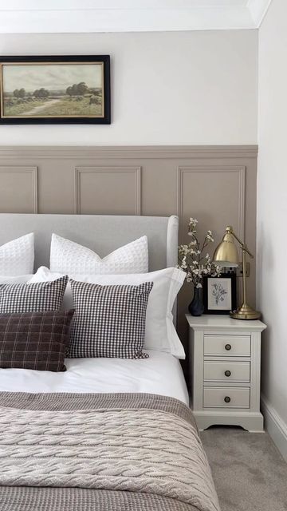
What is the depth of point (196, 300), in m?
3.312
